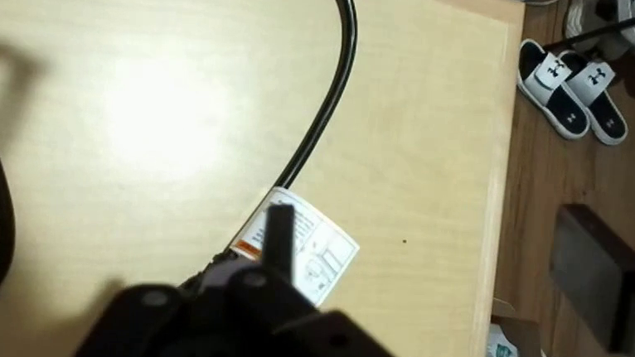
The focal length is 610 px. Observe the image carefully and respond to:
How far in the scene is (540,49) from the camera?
1.454 m

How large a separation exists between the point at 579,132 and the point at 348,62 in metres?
1.308

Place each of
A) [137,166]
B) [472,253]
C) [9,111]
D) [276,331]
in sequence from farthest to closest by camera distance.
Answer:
[472,253], [137,166], [9,111], [276,331]

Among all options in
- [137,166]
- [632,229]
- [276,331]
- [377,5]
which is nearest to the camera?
[276,331]

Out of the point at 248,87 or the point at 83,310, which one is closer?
the point at 83,310

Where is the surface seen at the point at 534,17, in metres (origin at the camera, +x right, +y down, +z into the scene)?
(0.541, -0.402, 1.516)

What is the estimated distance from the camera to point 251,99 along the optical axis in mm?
364

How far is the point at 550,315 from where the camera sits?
1610 millimetres

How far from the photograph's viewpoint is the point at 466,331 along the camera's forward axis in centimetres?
43.6

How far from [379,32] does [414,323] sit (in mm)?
198

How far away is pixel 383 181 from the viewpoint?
40.4 centimetres

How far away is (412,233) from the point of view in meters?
0.415

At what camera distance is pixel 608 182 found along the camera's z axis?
167.4 centimetres

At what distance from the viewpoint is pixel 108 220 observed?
1.085 ft

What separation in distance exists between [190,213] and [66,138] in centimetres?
7.7

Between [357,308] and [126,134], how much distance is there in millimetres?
183

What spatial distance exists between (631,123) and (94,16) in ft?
5.594

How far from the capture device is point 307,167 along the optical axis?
381 mm

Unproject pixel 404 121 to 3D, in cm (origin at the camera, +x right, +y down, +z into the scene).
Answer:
(5.9, -3.9, 41.1)

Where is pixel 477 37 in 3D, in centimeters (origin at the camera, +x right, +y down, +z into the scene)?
(11.4, -10.1, 43.4)

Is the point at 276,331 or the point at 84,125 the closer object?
the point at 276,331

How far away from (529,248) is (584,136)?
1.115 feet

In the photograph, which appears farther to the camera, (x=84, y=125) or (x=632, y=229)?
(x=632, y=229)
